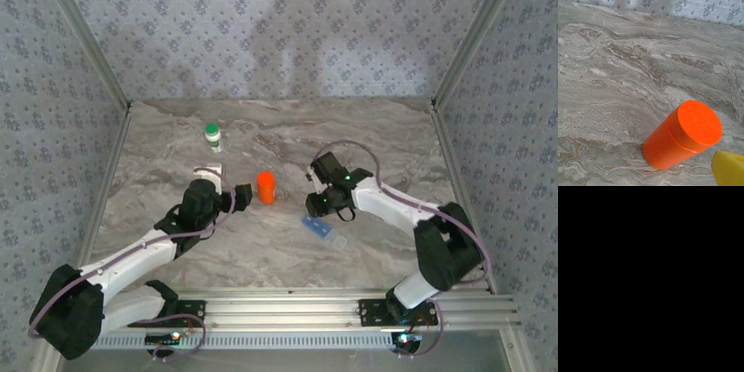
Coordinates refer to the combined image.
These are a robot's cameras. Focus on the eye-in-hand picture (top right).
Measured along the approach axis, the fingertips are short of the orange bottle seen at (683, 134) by 2.2 inches.
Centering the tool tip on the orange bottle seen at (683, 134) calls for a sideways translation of 1.9 inches right.
